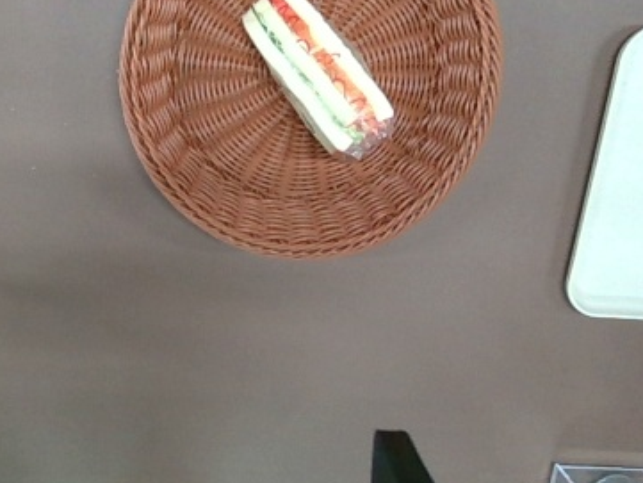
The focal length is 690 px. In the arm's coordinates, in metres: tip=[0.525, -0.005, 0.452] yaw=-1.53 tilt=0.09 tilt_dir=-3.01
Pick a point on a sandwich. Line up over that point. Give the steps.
Sandwich: pixel (321, 68)
Spot straight below the gripper: (203, 150)
Gap right in the picture: about 0.086 m
Gap up in the picture: about 0.071 m
Picture right, in the arm's axes = (cos(yaw), sin(yaw)) = (cos(-1.53), sin(-1.53)) = (0.041, -0.999)
Picture up, in the arm's axes = (-sin(yaw), cos(yaw)) = (0.999, 0.041)
Move = gap right * picture right + gap up * picture up = 0.086 * (0.041, -0.999) + 0.071 * (0.999, 0.041) = (0.074, -0.083) m
New position = tip + move = (0.525, -0.005) + (0.074, -0.083) = (0.599, -0.088) m
Length of the move = sqrt(0.074^2 + (-0.083)^2) = 0.111 m
Lined up already (within 0.02 m)? 0.111 >= 0.02, so no
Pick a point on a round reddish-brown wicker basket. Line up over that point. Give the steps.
Round reddish-brown wicker basket: pixel (186, 139)
Spot straight below the gripper: (203, 150)
Gap right in the picture: about -0.015 m
Gap up in the picture: about 0.010 m
Picture right, in the arm's axes = (cos(yaw), sin(yaw)) = (cos(-1.53), sin(-1.53)) = (0.041, -0.999)
Picture up, in the arm's axes = (-sin(yaw), cos(yaw)) = (0.999, 0.041)
Move = gap right * picture right + gap up * picture up = -0.015 * (0.041, -0.999) + 0.010 * (0.999, 0.041) = (0.009, 0.015) m
New position = tip + move = (0.525, -0.005) + (0.009, 0.015) = (0.534, 0.010) m
Length of the move = sqrt(0.009^2 + 0.015^2) = 0.017 m
Lined up already (within 0.02 m)? 0.017 < 0.02, so yes
